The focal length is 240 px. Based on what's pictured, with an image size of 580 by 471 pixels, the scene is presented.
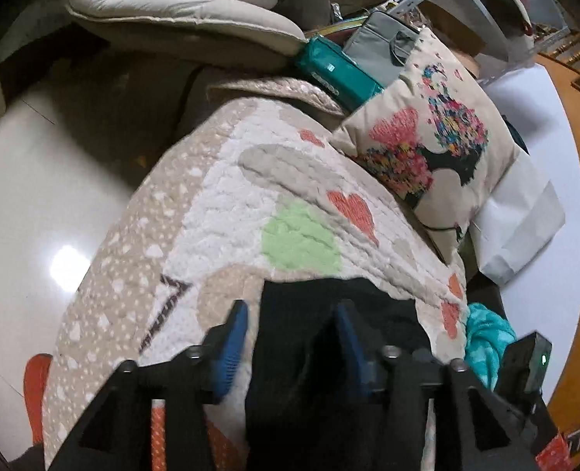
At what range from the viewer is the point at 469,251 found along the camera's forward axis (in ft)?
1.792

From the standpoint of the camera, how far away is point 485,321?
39.1 centimetres

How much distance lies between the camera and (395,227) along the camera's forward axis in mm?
377

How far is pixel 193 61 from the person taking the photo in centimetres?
28.5

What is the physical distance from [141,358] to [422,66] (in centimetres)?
55.1

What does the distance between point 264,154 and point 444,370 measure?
0.261m

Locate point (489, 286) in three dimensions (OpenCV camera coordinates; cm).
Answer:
(57.5, 14.3, 49.9)

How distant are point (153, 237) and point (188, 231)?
0.101 feet

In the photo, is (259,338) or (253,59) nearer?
(259,338)

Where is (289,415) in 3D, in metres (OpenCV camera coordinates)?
(-0.001, 0.123, 0.129)

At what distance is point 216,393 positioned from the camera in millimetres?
61

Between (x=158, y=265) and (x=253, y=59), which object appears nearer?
(x=158, y=265)

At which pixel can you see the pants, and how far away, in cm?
(314, 354), 16.5 cm

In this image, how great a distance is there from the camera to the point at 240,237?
0.656 ft

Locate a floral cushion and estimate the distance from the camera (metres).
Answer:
(430,145), 0.329 metres

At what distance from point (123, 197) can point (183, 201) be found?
0.414m

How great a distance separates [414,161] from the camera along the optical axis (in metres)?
0.343

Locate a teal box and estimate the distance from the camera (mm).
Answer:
(337, 74), 356 mm

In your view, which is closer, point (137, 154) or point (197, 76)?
point (197, 76)

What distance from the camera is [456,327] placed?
0.391 m
